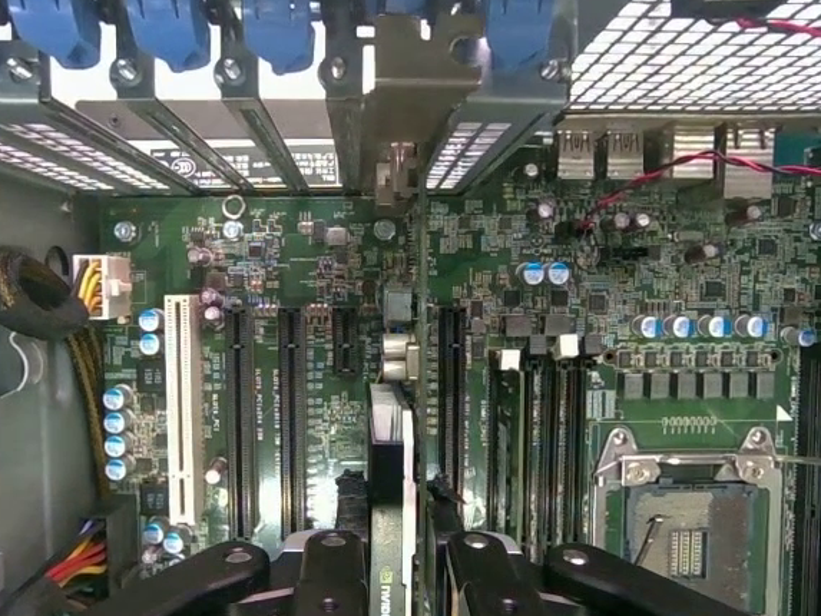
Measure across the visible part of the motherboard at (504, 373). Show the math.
Physical size ≈ 27.5 cm
Edge pixels: (106, 339), (802, 400)
Apparent size = √((802 − 106)² + (400 − 339)²) = 699 px
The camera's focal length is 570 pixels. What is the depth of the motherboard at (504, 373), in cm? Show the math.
Distance from the camera = focal length × physical size / apparent size = 570 × 27.5 / 699 = 22.4 cm
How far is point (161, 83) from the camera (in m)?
0.110
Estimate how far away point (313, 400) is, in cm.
22.0
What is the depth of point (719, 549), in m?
0.222
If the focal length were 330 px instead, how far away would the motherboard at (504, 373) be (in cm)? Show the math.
Distance from the camera = focal length × physical size / apparent size = 330 × 27.5 / 699 = 13.0 cm
